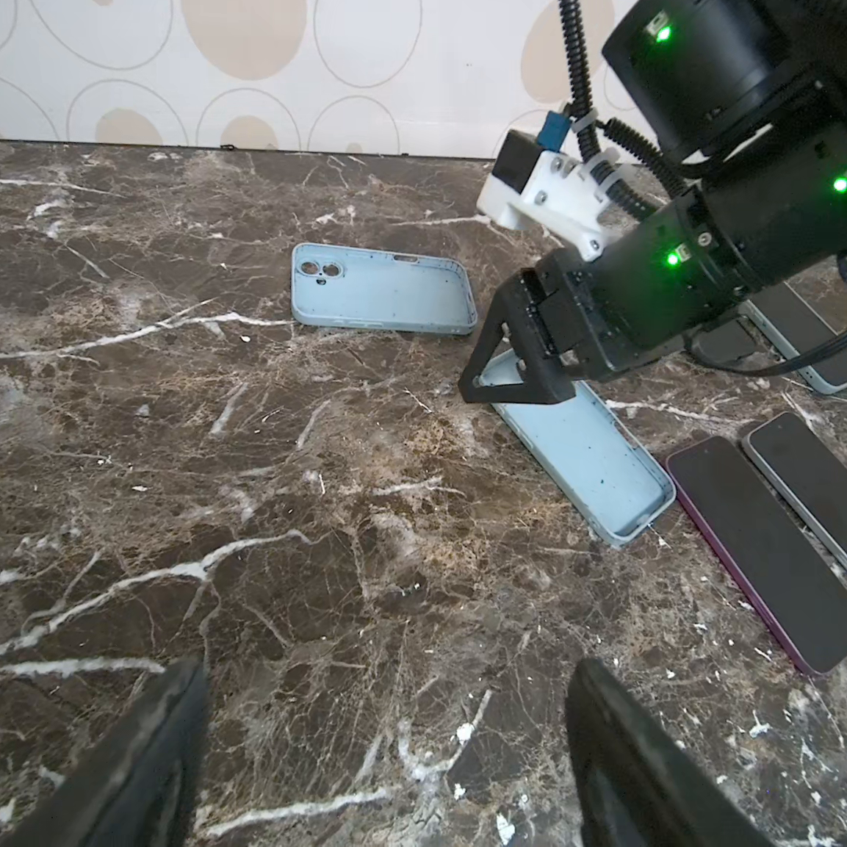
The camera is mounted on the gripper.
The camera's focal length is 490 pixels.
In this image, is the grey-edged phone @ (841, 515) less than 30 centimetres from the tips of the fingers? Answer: No
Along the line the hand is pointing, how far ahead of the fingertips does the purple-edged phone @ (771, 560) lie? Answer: Roughly 0.187 metres
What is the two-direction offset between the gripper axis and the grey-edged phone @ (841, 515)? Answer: 0.342 metres to the right / 0.145 metres down
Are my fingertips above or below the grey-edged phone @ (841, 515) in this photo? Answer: Below
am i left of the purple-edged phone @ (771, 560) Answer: Yes
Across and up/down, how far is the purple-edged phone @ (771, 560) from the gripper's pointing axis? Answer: 0.262 metres to the right / 0.147 metres down
